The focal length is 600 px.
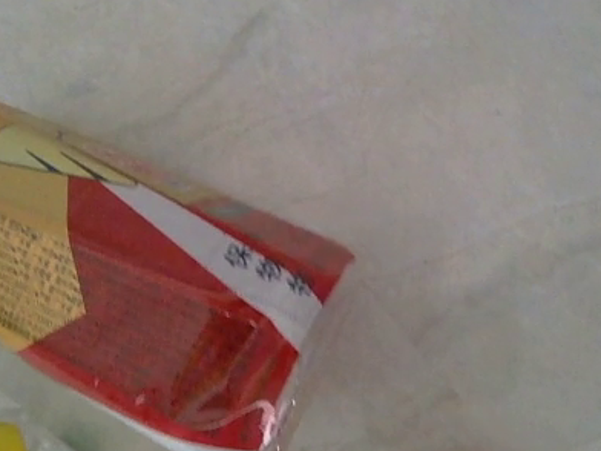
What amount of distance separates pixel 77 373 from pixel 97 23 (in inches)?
5.33

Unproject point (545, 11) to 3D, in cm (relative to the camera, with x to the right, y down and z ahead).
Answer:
(8.4, -7.3, 20.3)

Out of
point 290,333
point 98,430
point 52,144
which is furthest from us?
point 98,430

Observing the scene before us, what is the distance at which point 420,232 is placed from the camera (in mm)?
208

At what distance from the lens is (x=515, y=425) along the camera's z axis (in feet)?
0.659

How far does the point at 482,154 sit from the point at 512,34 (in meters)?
0.043

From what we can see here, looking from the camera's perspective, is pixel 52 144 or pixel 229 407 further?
pixel 52 144

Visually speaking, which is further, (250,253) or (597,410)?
(597,410)

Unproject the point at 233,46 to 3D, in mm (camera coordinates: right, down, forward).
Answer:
(-24, -65, 220)

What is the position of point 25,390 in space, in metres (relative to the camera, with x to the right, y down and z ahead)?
(-0.103, 0.062, 0.228)

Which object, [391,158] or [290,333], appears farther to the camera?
[391,158]

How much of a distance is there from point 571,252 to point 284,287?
0.351ft

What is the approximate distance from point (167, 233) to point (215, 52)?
0.091m

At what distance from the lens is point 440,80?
0.208 metres

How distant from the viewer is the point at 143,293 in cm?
15.5

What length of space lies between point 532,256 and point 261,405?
0.108 m

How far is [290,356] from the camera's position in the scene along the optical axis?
148 millimetres

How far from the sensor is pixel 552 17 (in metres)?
0.203

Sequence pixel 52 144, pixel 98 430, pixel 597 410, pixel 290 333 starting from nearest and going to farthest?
pixel 290 333 < pixel 52 144 < pixel 597 410 < pixel 98 430

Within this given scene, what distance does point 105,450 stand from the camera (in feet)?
0.731

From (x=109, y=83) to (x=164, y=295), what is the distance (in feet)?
0.355

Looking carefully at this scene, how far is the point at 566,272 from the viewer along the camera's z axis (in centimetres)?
20.0

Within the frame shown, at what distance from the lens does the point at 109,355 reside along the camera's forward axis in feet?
0.517
